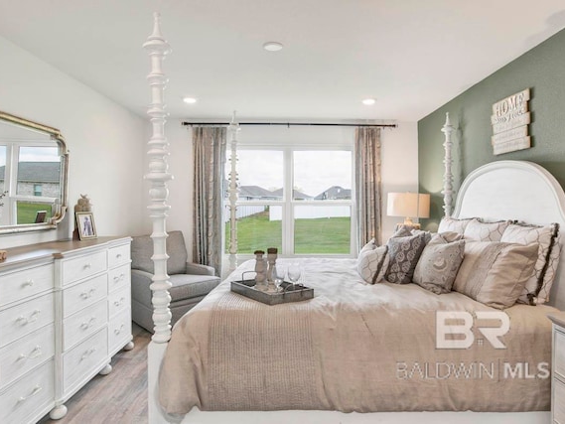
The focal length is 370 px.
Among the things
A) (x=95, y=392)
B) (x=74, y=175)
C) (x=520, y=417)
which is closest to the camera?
(x=520, y=417)

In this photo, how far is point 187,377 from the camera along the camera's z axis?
5.81ft

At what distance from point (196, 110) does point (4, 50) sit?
2058mm

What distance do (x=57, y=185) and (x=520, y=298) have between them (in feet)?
11.3

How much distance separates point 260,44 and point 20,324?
2.24 metres

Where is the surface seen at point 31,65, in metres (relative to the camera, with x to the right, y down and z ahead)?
(-1.86, -1.09, 2.80)

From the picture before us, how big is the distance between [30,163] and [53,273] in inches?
38.9

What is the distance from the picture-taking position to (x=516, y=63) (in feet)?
9.14

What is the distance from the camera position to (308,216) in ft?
16.8

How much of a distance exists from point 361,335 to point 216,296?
0.85 meters

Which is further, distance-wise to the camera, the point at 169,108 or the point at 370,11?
the point at 169,108

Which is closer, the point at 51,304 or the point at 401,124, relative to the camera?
the point at 51,304

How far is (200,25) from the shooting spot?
230cm

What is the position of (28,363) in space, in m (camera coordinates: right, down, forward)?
(-1.44, 0.86, 2.14)

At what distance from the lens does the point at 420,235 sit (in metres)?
2.63

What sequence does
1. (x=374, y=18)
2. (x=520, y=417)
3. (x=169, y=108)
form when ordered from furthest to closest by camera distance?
(x=169, y=108)
(x=374, y=18)
(x=520, y=417)

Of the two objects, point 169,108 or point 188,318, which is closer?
point 188,318

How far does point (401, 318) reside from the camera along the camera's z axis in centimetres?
189

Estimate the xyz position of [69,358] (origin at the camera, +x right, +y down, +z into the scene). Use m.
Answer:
(-1.41, 0.97, 2.48)

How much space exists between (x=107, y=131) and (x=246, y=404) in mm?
3248

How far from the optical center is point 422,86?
3431 mm

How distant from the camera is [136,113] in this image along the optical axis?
4588 mm

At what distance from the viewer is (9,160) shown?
2.61m
